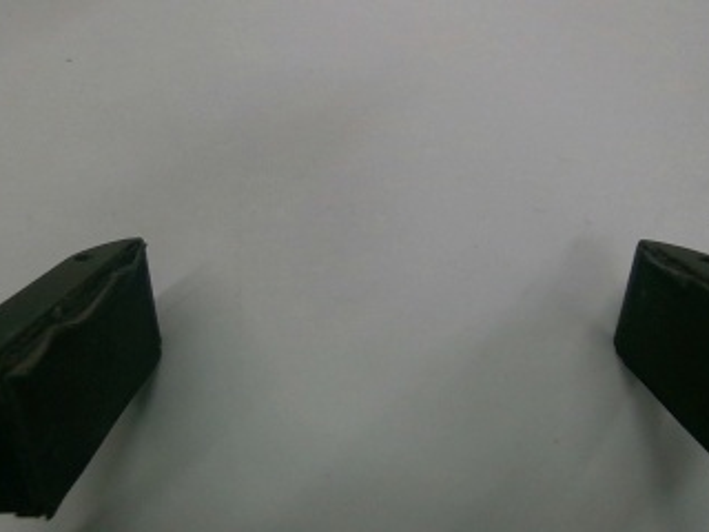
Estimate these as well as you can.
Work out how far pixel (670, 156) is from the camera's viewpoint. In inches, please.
4.5 in
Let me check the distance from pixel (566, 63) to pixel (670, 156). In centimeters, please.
3.6 cm
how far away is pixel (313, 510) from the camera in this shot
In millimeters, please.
83 mm
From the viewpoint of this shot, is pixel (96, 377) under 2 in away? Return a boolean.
false
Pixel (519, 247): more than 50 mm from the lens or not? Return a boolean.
true
